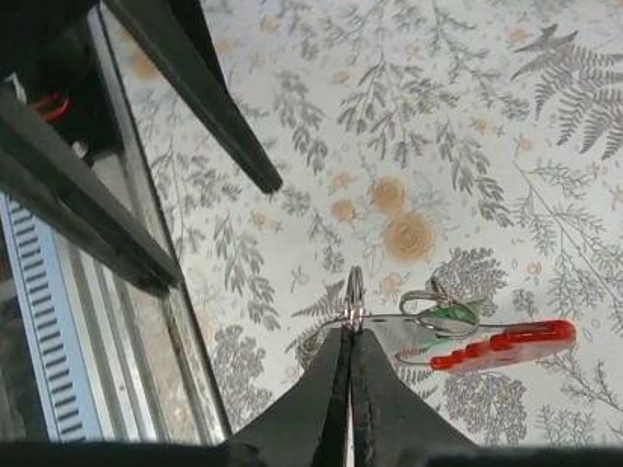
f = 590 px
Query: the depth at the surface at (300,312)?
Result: 0.466 meters
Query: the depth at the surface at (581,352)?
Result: 0.424 meters
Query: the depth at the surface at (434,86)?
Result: 0.515 meters
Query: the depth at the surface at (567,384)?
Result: 0.418 meters
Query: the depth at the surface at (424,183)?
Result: 0.487 meters
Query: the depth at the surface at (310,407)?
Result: 0.092 meters
